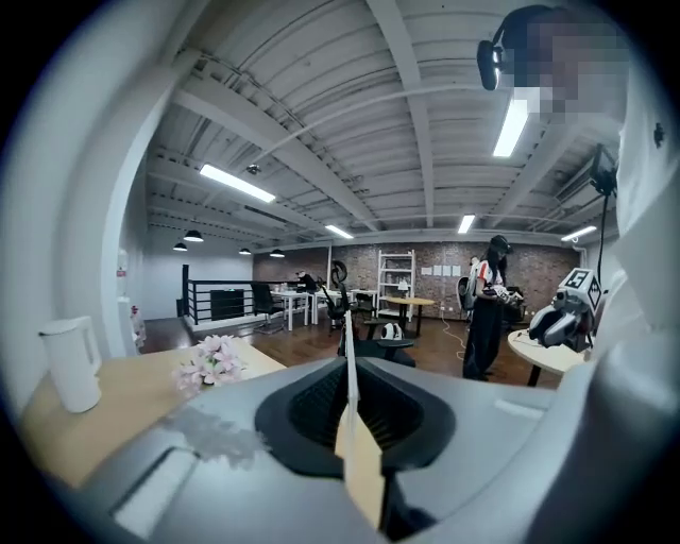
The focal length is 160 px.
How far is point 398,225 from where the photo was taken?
4.353m

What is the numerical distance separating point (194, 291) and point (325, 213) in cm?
337.7

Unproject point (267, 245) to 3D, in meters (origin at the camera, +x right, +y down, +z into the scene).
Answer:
(-2.813, -1.047, 5.555)

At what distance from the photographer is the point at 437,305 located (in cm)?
388.2

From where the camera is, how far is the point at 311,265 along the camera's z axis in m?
5.410

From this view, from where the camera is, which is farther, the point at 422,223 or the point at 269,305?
the point at 422,223

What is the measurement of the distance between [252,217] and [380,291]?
394.1cm

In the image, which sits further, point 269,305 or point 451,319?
point 451,319

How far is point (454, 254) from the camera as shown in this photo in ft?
12.144

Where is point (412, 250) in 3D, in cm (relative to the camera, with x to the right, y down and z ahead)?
(177.7, -61.9, 391.2)

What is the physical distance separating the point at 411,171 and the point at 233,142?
104.35 inches

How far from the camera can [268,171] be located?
2315 mm

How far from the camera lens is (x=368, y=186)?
8.972 feet

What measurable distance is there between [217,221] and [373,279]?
4749 mm

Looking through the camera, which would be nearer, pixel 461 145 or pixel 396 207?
pixel 461 145

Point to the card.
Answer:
[349,392]

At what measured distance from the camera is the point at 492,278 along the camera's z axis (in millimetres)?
1242

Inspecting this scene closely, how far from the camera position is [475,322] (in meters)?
1.289
